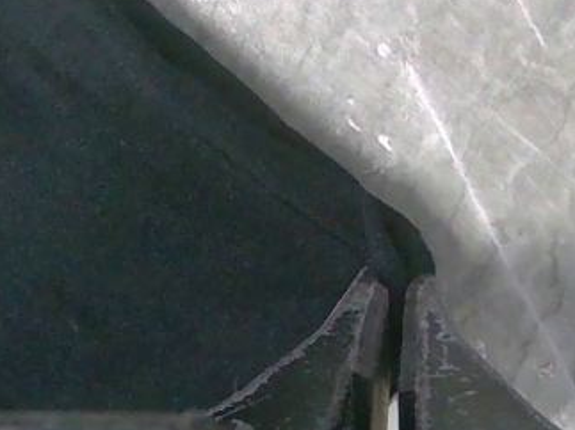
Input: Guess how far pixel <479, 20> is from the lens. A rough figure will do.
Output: About 0.14 m.
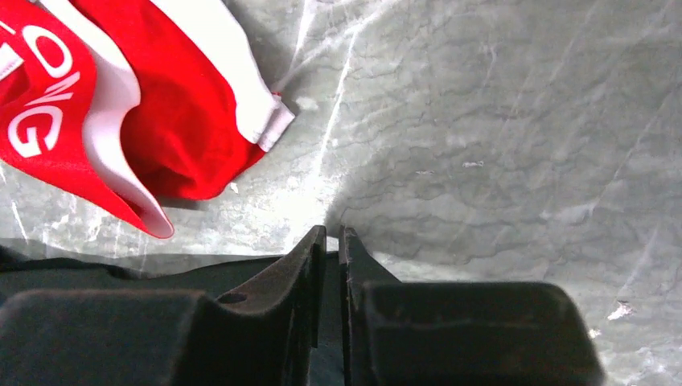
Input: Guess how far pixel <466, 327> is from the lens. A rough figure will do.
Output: About 0.03 m.
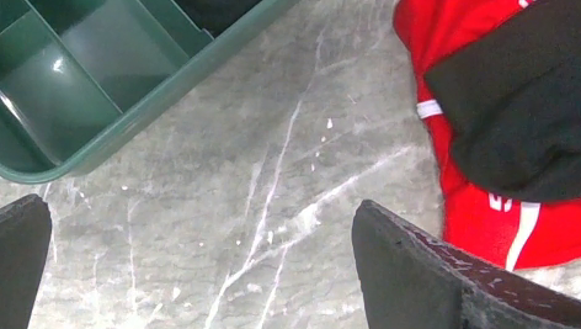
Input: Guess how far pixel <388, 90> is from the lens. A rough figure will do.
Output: About 0.36 m.
